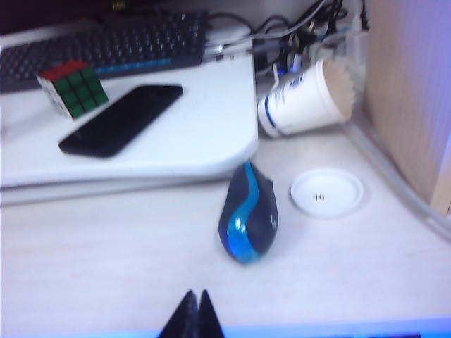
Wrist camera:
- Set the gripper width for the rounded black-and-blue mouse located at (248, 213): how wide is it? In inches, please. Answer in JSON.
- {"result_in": 1.9}
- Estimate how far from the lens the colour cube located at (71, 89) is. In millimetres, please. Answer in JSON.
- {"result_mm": 421}
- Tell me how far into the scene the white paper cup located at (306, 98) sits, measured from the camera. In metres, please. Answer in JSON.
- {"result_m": 0.345}
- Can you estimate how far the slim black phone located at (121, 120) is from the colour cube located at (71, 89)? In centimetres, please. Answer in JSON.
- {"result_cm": 9.8}
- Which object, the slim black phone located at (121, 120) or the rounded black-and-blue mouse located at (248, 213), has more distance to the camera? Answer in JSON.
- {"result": "slim black phone"}
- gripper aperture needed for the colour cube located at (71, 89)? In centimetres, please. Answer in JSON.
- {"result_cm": 6.9}
